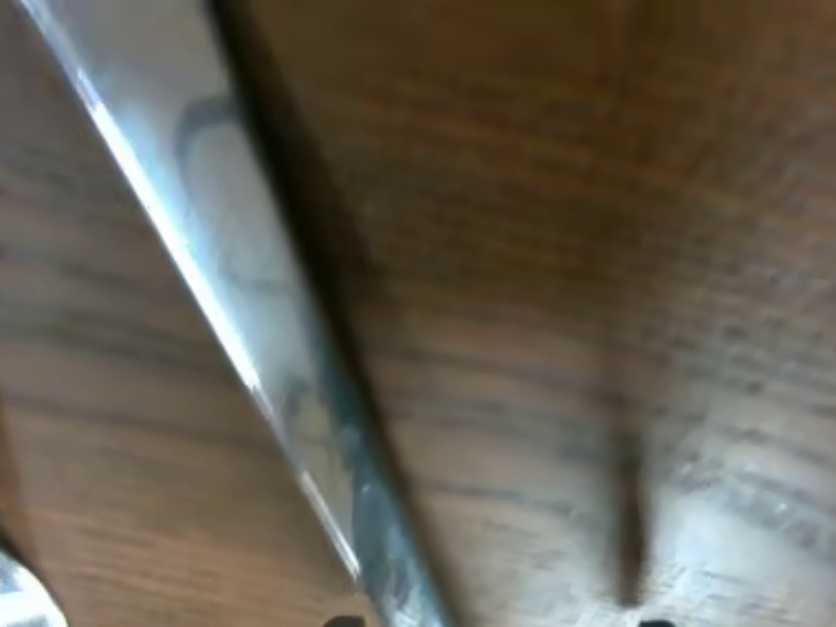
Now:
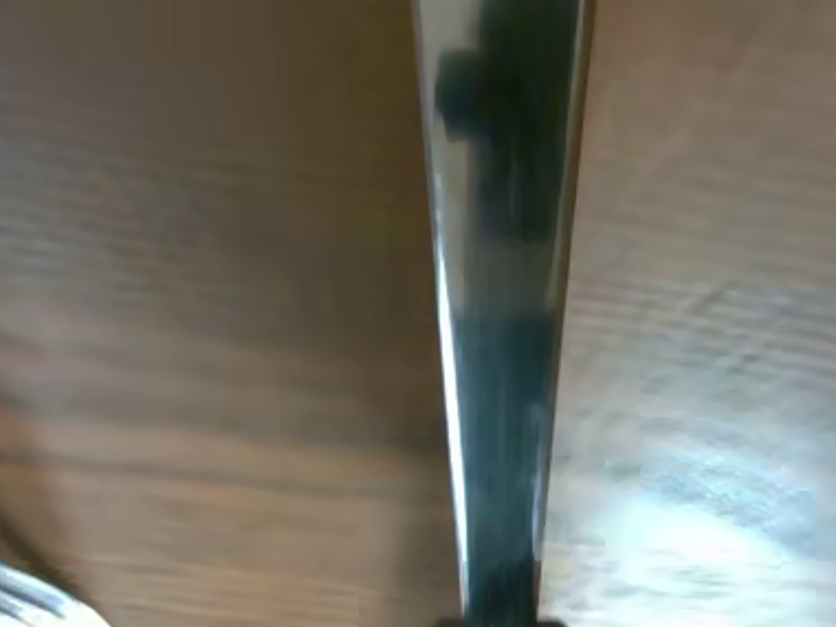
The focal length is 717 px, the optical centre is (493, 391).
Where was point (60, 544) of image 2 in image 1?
[3, 497]
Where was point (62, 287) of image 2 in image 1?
[48, 187]
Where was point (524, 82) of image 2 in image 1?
moved
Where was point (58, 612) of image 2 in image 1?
out of view
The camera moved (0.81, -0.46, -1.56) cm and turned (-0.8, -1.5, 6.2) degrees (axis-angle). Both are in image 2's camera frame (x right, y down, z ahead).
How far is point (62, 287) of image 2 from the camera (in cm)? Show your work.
In image 1: (48, 187)
Lens distortion: small
Corrected for the turn = (48, 187) rotated by (0.8, 1.5, -6.2) degrees = (52, 227)
Parallax in y = 227 - 287 = -60 px
Pixels from centre = 227 - 391 = -164 px
Depth = (focal length × move down - pixels from centre × move ahead) / parallax = (717 × (-0.46) - (-164) × (-1.56)) / (-60) = (-329.82 - 255.84) / (-60) = -585.66 / (-60) = 9.8 cm
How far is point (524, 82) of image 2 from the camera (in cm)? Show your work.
In image 1: it moved, so can't triangulate
Estimated depth ≈ 8.6 cm
